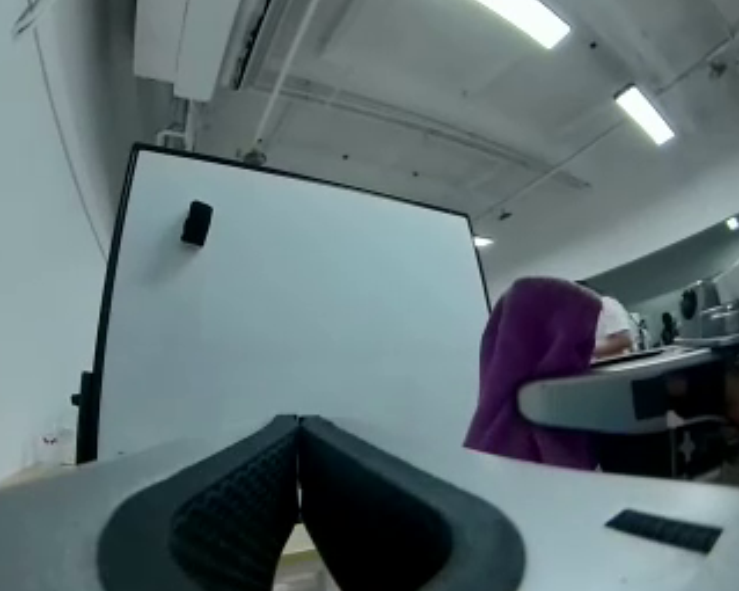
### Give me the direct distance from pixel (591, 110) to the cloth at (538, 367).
The distance is about 14 ft.

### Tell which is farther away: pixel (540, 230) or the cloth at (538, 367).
That's pixel (540, 230).

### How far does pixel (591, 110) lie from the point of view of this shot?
Depth: 11 ft.

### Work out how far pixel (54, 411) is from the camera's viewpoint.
Depth: 4 ft.

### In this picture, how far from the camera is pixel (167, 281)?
About 2 ft from the camera.

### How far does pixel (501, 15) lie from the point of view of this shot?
5 ft from the camera.

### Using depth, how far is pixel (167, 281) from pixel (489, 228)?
approx 19 ft

